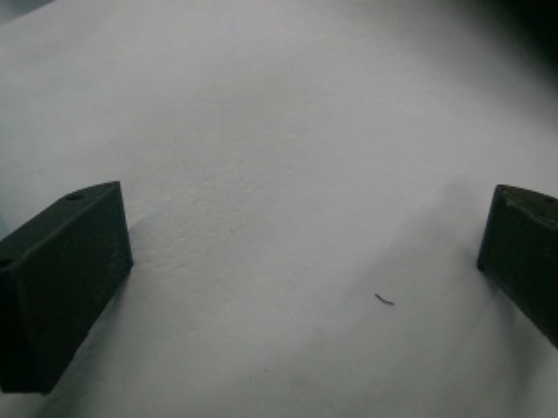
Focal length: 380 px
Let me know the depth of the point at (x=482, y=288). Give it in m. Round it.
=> Looks like 0.10 meters.
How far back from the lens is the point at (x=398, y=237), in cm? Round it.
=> 10 centimeters.
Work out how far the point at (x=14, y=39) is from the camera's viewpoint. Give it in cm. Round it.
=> I'd say 13 centimeters.
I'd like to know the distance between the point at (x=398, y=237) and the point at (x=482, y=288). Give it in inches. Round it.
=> 1 inch or so.
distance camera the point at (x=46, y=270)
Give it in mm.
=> 63 millimeters from the camera.
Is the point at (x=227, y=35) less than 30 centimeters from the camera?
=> yep
